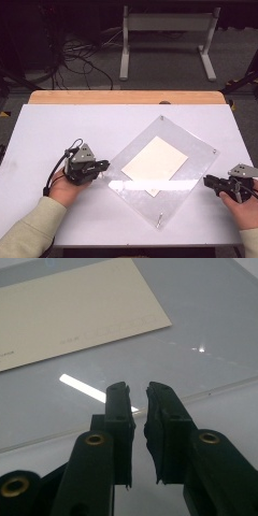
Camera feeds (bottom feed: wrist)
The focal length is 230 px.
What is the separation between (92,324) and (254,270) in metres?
0.165

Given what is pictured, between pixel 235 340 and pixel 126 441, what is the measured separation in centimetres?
14.5

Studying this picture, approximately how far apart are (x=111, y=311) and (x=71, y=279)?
0.080 metres

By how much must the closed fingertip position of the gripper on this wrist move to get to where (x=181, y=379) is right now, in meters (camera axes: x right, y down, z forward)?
(0.033, -0.011, 0.050)

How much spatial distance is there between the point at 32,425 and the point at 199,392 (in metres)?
0.112

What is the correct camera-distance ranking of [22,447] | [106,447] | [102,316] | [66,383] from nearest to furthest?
1. [106,447]
2. [22,447]
3. [66,383]
4. [102,316]

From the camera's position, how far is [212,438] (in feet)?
0.226

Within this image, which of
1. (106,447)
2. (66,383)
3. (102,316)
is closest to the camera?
(106,447)

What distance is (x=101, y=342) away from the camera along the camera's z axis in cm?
19.2

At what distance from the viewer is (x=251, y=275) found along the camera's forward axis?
0.225 meters

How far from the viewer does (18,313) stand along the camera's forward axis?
0.227m

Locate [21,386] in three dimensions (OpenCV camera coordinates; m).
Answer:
(-0.082, 0.000, 0.172)

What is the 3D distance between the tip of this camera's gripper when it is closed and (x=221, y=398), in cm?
6.9

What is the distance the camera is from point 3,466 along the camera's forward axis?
0.137 metres

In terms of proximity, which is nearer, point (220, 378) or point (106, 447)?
point (106, 447)

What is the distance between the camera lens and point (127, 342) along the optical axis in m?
0.190

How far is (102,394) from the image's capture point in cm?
16.2

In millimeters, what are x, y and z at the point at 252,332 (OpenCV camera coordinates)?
(94, -42, 183)

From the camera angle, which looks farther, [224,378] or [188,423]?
[224,378]

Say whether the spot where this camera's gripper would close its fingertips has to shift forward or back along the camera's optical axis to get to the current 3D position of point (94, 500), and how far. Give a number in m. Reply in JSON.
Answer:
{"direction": "back", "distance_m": 0.066}

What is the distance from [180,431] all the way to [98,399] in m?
0.094

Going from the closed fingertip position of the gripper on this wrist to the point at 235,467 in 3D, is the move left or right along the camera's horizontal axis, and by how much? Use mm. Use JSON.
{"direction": "right", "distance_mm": 22}

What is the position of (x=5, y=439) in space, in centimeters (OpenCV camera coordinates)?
(-8.0, 3.4, 14.8)

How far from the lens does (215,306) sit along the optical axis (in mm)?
205

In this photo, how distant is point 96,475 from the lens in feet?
0.175

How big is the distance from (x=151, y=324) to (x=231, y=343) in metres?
0.065

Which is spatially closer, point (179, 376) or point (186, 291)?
point (179, 376)
